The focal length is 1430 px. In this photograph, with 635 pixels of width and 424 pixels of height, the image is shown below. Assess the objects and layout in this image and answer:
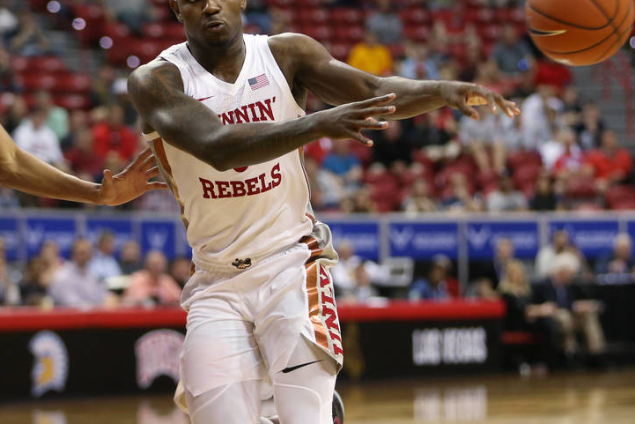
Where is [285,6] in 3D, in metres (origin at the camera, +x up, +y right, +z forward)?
(3.22, -0.50, 22.43)

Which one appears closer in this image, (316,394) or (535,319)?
(316,394)

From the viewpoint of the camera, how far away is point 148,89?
5.05 m

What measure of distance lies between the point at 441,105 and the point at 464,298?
522 inches

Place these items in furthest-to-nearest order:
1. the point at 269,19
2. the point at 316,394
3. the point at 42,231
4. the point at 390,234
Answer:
the point at 269,19 > the point at 390,234 > the point at 42,231 > the point at 316,394

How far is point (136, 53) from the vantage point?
2052 cm

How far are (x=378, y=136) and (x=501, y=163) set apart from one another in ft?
5.71

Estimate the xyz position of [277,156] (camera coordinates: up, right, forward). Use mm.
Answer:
(180, -129, 4639)

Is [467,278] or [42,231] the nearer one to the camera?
[42,231]

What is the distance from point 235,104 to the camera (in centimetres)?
511

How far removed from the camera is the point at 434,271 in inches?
697

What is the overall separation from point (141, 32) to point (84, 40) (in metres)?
0.86

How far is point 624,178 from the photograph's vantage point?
20653mm

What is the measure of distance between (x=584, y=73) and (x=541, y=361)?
762 cm

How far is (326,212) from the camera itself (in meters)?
17.7

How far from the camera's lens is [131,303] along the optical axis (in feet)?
48.9

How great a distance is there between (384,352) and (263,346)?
11.7 m

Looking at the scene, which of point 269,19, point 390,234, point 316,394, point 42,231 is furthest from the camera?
point 269,19

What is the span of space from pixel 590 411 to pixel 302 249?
25.4 feet

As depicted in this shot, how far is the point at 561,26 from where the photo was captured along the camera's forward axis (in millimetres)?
6284

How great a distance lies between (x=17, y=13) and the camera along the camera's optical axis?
20.3 m

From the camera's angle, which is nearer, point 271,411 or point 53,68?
point 271,411

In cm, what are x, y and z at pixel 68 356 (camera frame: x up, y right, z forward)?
(-145, -251, 1424)
